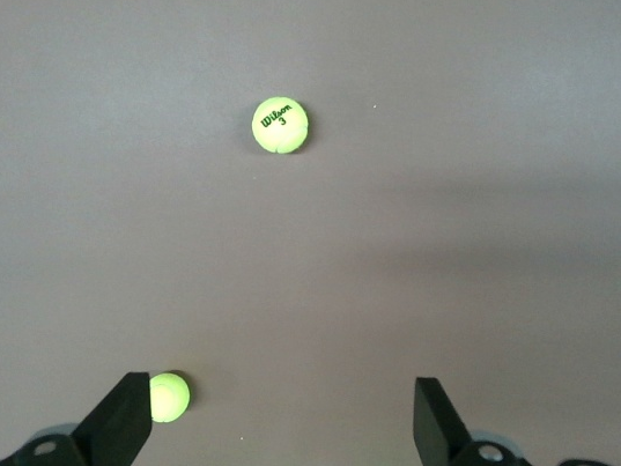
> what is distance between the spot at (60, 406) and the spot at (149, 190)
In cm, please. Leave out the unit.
37.8
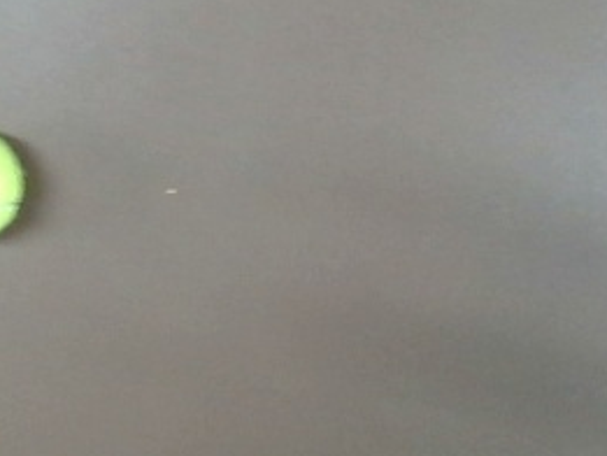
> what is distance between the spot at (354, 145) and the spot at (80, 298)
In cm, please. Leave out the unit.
19.7
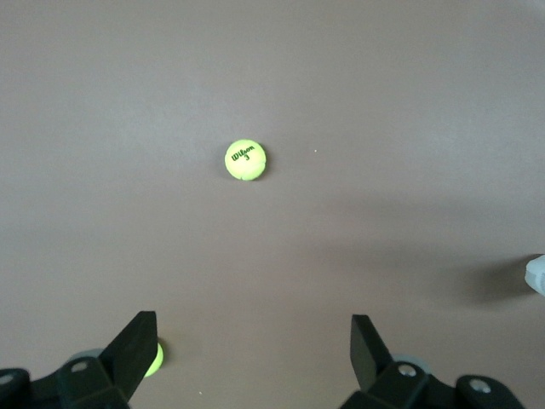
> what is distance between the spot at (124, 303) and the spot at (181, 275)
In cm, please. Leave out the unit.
13.0
